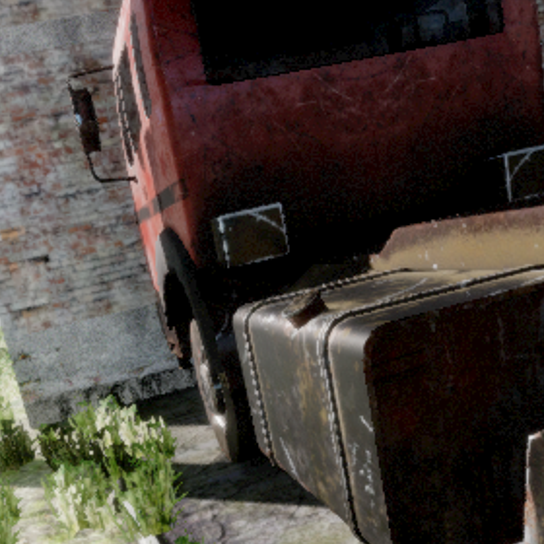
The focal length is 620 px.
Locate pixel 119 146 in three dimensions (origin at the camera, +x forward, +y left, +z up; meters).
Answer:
(7.96, 1.94, 1.49)

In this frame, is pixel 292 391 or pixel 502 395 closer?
pixel 502 395

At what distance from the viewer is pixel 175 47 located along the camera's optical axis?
4.29 metres

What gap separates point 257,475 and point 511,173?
2.83 meters

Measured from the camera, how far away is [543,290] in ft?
6.72

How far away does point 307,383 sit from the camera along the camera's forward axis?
2.27m

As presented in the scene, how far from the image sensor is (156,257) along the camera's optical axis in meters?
5.38

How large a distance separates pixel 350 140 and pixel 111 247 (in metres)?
4.16

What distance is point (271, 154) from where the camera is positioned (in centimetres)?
450

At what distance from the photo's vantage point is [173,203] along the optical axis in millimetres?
4509

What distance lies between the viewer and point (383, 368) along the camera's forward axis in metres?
1.87

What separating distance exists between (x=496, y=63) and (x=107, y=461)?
13.5 ft

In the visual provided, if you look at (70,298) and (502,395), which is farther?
(70,298)

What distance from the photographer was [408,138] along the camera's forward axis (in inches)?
191

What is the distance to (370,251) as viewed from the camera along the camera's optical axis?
12.6ft

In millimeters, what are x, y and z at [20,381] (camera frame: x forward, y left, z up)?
(7473, 3221, -1406)

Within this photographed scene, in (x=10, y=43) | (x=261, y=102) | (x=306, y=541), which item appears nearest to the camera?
(x=306, y=541)

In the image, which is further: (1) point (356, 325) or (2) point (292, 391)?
(2) point (292, 391)

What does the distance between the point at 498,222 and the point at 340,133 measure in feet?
7.36

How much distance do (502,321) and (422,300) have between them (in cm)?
25

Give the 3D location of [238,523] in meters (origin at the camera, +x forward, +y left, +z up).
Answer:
(3.85, 0.22, -1.65)

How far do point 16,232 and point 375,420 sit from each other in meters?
6.72

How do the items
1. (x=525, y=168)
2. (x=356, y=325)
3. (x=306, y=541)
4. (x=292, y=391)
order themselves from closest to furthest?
(x=356, y=325) < (x=292, y=391) < (x=306, y=541) < (x=525, y=168)
